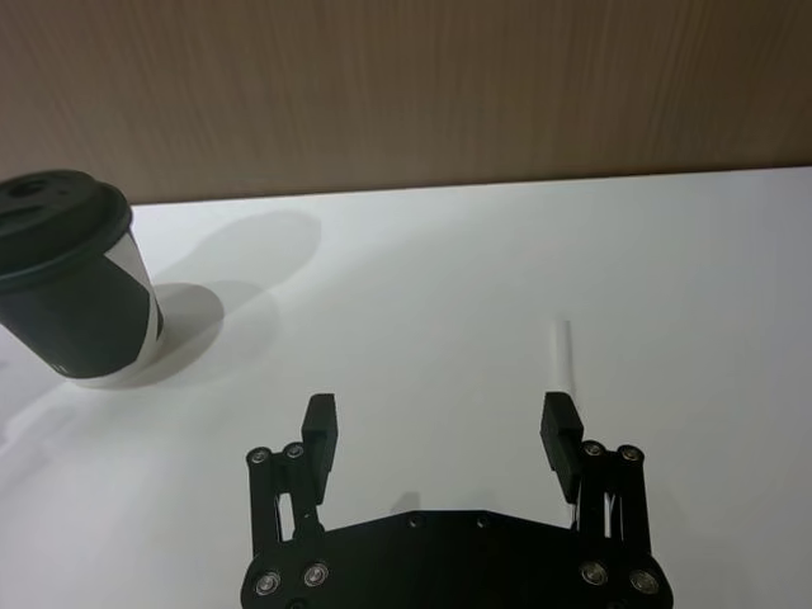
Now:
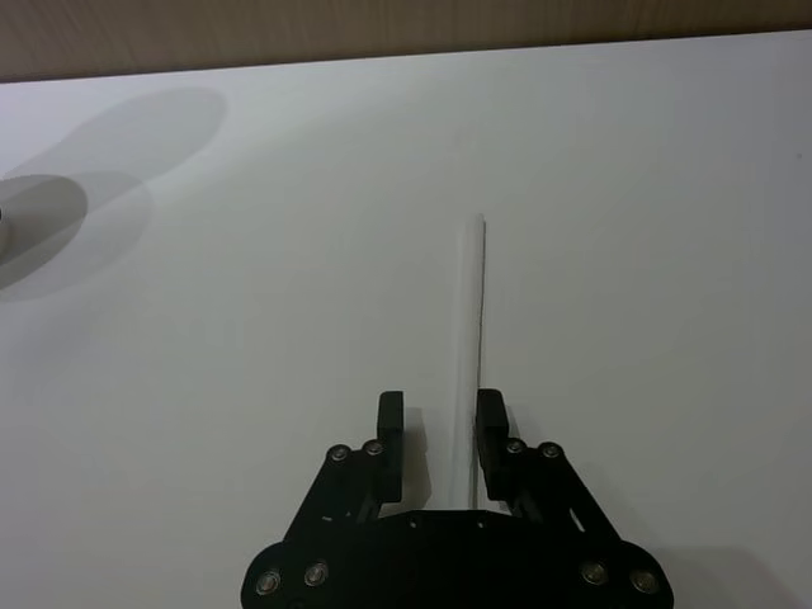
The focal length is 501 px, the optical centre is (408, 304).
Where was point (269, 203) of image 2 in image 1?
[374, 309]
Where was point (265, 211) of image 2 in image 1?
[372, 315]
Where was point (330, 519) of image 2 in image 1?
on the gripper
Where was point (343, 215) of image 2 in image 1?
[435, 319]
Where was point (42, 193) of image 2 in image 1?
[183, 298]
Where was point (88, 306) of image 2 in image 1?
[240, 392]
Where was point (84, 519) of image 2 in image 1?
hidden
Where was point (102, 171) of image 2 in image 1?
[229, 281]
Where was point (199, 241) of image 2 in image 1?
[322, 340]
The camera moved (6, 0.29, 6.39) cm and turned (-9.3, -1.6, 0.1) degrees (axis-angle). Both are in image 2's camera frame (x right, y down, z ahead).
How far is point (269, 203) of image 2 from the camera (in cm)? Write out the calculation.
Match in image 1: (374, 309)
Lens distortion: small
Without the rotation = (374, 309) rotated by (9.3, 1.6, -0.1) degrees = (388, 227)
Parallax in x = 388 − 269 = 119 px
Pixels from centre = 388 − 408 = -20 px
Depth = (focal length × move right − pixels from centre × move ahead) ÷ parallax = (501 × 6 − (-20) × 6.39) ÷ 119 = (3006 − (-127.8)) ÷ 119 = 3133.8 ÷ 119 = 26.3 cm
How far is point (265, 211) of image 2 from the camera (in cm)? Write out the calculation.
Match in image 1: (372, 315)
Lens distortion: small
Without the rotation = (372, 315) rotated by (9.3, 1.6, -0.1) degrees = (386, 233)
Parallax in x = 386 − 265 = 121 px
Pixels from centre = 386 − 408 = -22 px
Depth = (focal length × move right − pixels from centre × move ahead) ÷ parallax = (501 × 6 − (-22) × 6.39) ÷ 121 = (3006 − (-140.58)) ÷ 121 = 3146.58 ÷ 121 = 26.0 cm
